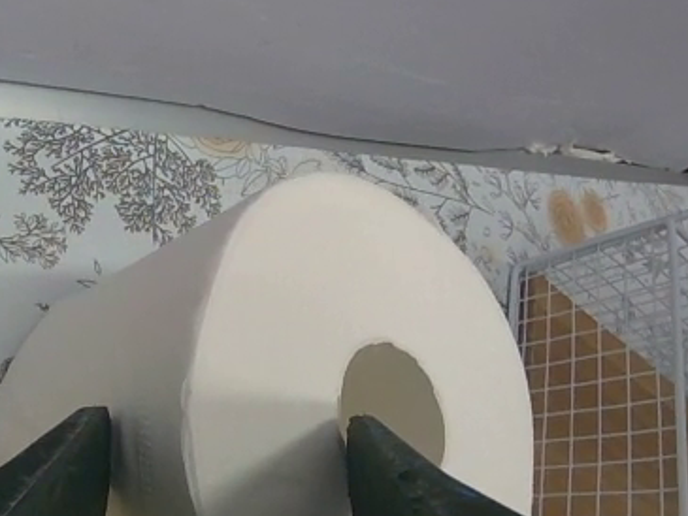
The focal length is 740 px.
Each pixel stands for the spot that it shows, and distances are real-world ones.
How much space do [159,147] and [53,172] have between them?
1.73 inches

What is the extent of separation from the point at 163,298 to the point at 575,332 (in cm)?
32.1

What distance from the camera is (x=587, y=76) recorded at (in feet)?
1.299

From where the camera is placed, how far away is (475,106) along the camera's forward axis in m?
0.384

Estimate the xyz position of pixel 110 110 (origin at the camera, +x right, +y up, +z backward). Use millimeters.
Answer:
(-85, 54, -267)

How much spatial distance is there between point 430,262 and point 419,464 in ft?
0.239

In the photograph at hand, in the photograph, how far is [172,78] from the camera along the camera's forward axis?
0.897ft

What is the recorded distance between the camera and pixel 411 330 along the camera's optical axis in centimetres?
16.6

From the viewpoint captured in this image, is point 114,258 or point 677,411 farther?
point 677,411

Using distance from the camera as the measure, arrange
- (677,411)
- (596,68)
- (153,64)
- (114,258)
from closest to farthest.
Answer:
1. (114,258)
2. (153,64)
3. (677,411)
4. (596,68)

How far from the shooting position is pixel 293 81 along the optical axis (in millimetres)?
304

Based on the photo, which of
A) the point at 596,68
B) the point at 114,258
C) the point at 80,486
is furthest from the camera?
the point at 596,68

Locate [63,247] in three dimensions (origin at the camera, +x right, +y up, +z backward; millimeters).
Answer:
(-87, 4, -223)

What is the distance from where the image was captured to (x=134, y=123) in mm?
271

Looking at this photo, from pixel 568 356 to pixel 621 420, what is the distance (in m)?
0.062

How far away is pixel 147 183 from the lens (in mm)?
254

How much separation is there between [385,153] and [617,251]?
0.209 meters

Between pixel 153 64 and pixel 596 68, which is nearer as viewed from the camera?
pixel 153 64

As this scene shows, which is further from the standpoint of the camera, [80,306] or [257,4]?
[257,4]

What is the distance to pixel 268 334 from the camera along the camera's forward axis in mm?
132

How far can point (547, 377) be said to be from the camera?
0.372m

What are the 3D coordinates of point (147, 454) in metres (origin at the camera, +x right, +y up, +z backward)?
(-0.033, -0.033, -0.120)

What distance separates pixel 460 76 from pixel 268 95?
0.306ft
